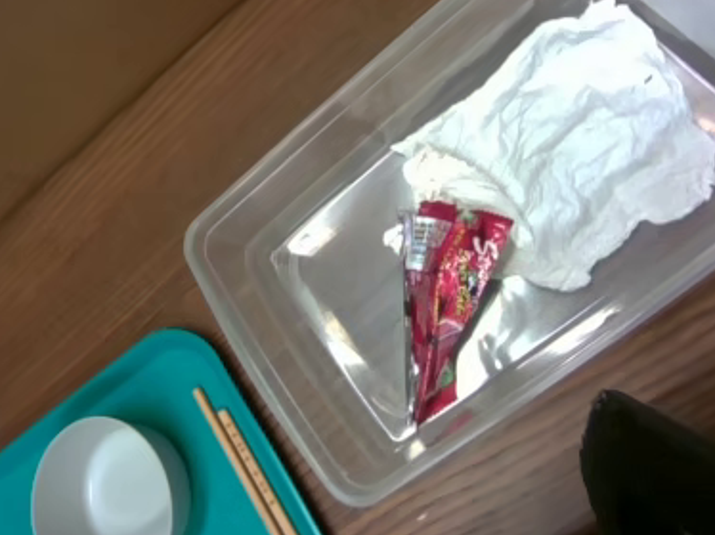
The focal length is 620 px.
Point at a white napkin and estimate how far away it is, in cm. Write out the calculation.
Position in the image: (570, 148)
Opposite edges: (501, 67), (623, 240)
Size in pixels = sqrt((623 - 501)^2 + (240 - 67)^2) = 212 px
Real size: about 13.3 cm
Distance from the camera = focal length * real size / size in pixels = 620 * 13.3 / 212 = 38.9 cm
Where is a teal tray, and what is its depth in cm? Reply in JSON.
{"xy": [138, 394], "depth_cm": 48.8}
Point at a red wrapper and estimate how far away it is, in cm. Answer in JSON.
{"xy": [455, 237], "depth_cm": 36.5}
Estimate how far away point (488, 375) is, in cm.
39.6
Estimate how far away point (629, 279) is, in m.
0.37
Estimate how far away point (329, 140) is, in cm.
38.5
